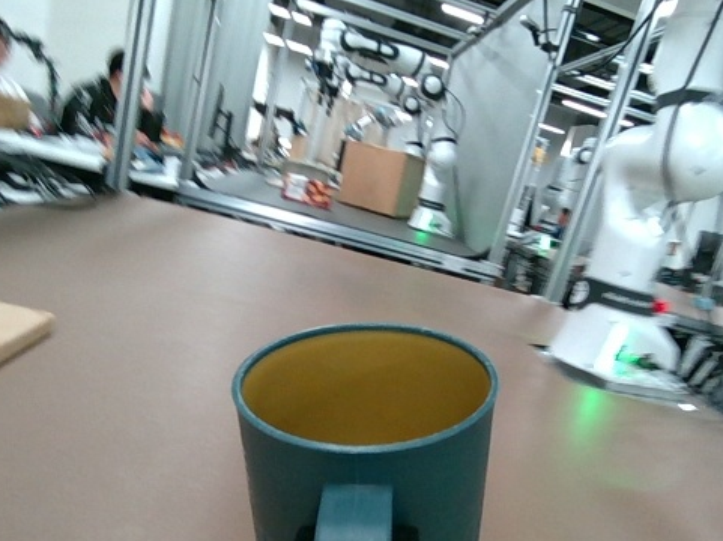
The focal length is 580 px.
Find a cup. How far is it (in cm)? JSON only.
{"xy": [366, 417], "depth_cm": 20.7}
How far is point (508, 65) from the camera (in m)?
2.473
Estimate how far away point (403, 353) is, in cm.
20.0
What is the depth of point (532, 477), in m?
0.518
